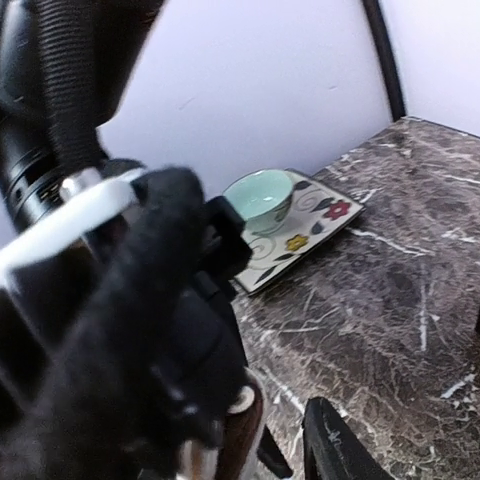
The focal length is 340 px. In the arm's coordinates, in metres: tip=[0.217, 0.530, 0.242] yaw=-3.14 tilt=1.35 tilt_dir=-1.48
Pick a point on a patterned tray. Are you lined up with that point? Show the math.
Patterned tray: pixel (322, 210)
Spot straight below the gripper: (275, 441)
Offset right in the picture ≈ 0.041 m
Offset up in the picture ≈ 0.383 m
Picture right, in the arm's axes = (cos(yaw), sin(yaw)) = (cos(-3.14), sin(-3.14)) = (-1.000, -0.002)
Picture up, in the arm's axes = (-sin(yaw), cos(yaw)) = (0.002, -1.000)
Move = offset right × picture right + offset up × picture up = 0.041 × (-1.000, -0.002) + 0.383 × (0.002, -1.000) = (-0.040, -0.383) m
Goal = tip + move = (0.217, 0.530) + (-0.040, -0.383) = (0.177, 0.147) m
Length of the move = √((-0.040)² + (-0.383)²) = 0.385 m
Lined up (within 0.02 m)? 0.385 ≥ 0.02, so no
